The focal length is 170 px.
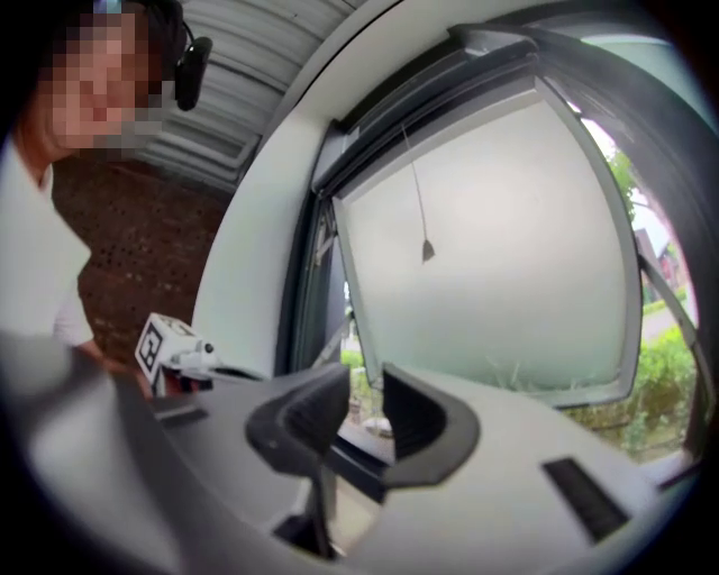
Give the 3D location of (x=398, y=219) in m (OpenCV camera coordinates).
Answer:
(0.113, -0.204, 0.511)

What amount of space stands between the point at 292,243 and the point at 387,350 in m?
0.52

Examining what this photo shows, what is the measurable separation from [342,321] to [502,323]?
0.51m

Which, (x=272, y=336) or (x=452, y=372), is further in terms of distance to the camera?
(x=272, y=336)

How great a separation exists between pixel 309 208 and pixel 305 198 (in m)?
0.07

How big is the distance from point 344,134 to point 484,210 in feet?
3.52

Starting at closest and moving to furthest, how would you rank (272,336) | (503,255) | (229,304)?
(503,255)
(229,304)
(272,336)

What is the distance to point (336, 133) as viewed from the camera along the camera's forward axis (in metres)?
0.84

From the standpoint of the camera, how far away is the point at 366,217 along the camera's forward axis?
1.969ft

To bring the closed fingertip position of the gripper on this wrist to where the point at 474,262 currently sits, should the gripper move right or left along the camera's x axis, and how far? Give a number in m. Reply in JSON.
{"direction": "right", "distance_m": 0.284}

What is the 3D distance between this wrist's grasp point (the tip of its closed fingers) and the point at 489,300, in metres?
0.40

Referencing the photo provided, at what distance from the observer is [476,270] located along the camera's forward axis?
0.37 metres

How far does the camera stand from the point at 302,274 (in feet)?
1.70

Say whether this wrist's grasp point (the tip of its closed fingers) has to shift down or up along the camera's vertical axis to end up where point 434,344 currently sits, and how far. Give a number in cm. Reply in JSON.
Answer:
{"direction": "down", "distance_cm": 12.6}

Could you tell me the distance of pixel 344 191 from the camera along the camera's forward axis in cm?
61.6

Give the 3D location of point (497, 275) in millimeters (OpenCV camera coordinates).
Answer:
(318, -19, 338)

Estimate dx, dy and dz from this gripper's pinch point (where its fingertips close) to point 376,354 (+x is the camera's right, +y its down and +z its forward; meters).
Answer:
(0.062, 0.220, 0.515)

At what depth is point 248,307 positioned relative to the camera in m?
0.44

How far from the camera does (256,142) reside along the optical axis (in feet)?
3.42

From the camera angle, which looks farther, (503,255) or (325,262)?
(325,262)

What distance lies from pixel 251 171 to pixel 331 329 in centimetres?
66.1

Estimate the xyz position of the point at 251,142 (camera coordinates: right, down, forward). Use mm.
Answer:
(-972, -1235, 1049)

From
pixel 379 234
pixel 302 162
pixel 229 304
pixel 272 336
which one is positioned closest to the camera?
pixel 229 304

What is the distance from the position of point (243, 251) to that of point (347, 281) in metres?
0.37

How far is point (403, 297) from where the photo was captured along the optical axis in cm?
52.3

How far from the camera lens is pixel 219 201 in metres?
1.28

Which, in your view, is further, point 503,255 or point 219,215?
point 219,215
